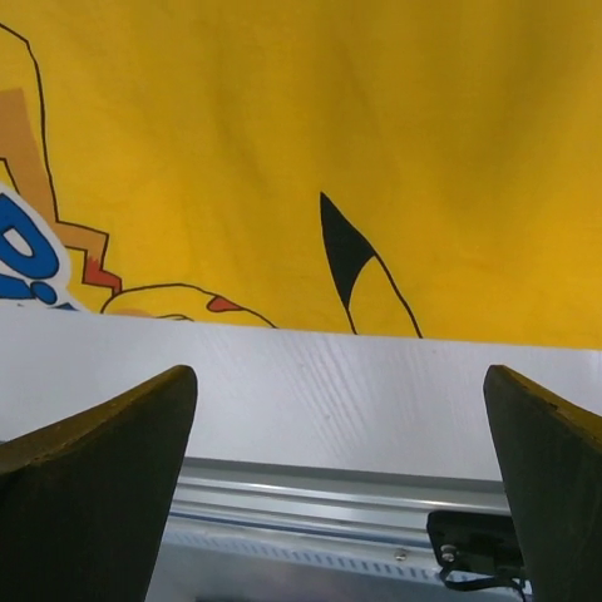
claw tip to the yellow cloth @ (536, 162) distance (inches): 3.9
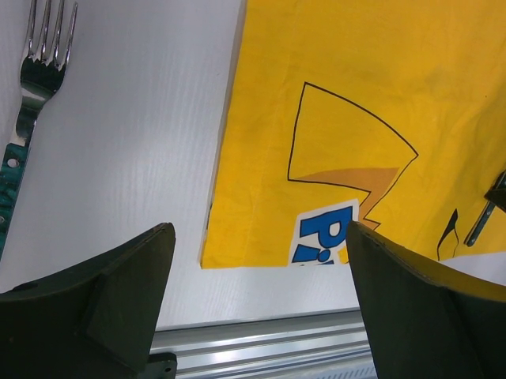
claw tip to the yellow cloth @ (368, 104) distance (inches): 7.9
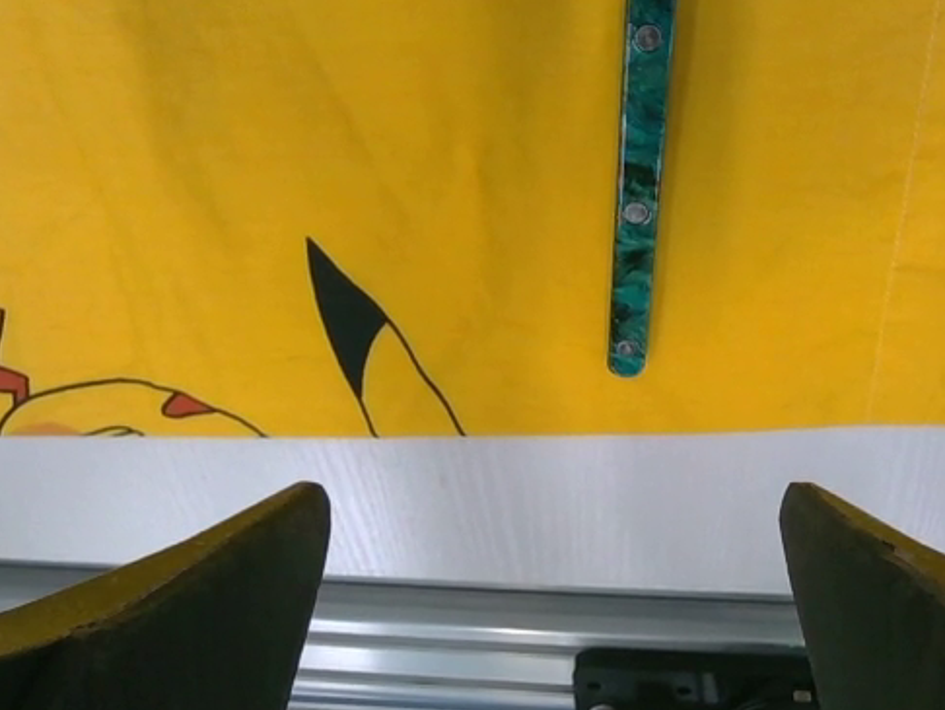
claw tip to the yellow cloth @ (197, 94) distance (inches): 6.1
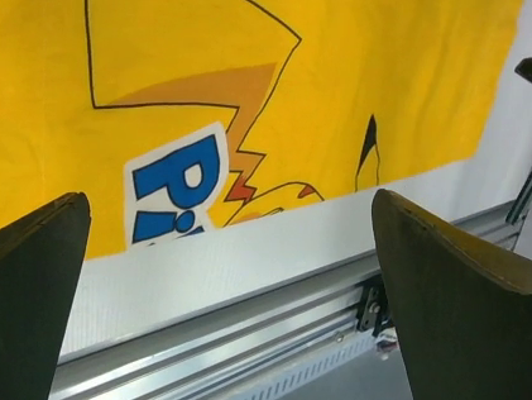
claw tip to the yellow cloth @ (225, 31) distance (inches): 7.3
